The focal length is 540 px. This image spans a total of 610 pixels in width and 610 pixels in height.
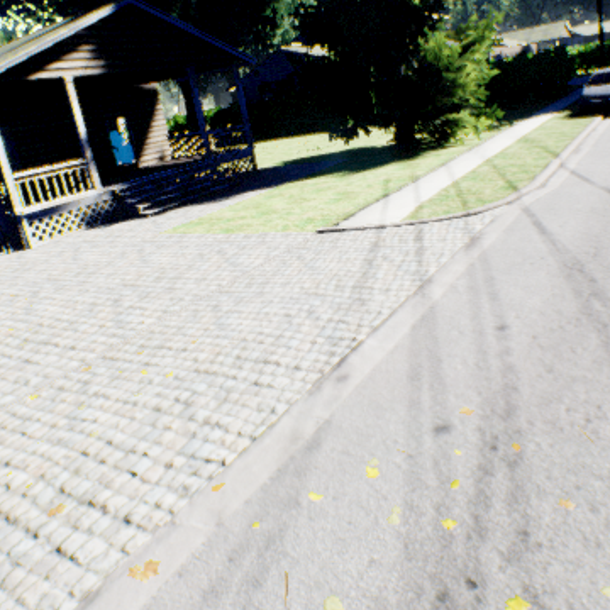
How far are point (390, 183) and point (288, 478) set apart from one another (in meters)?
11.5

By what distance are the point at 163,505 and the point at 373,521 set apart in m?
1.55

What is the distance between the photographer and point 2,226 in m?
14.8

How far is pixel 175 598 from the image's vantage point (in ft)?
11.3

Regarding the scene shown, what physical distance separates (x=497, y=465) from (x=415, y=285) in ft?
11.6

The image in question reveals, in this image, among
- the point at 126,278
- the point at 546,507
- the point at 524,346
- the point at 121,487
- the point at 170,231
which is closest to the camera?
the point at 546,507

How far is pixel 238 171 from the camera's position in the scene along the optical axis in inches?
906

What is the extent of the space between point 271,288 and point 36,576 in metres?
4.88

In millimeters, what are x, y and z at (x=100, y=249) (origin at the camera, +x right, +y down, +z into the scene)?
(-4951, -1416, 13248)

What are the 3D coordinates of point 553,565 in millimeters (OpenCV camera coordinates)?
(1348, 1376, 3143)

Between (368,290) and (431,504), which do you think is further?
(368,290)

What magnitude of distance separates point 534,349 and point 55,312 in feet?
24.5

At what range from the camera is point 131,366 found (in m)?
6.53

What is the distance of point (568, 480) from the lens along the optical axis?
3.66 m

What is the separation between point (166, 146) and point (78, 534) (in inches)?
900

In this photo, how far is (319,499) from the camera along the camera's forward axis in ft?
12.9

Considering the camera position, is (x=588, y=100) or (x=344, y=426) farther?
(x=588, y=100)

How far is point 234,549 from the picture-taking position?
12.1ft

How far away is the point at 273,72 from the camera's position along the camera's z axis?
41726mm

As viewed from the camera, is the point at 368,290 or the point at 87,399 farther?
the point at 368,290

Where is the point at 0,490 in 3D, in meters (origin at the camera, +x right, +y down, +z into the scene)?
(-2.44, 1.44, 4.71)

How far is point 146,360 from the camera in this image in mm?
6621

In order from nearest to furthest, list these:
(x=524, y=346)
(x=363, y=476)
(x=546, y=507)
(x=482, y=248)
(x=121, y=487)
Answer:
(x=546, y=507) < (x=363, y=476) < (x=121, y=487) < (x=524, y=346) < (x=482, y=248)
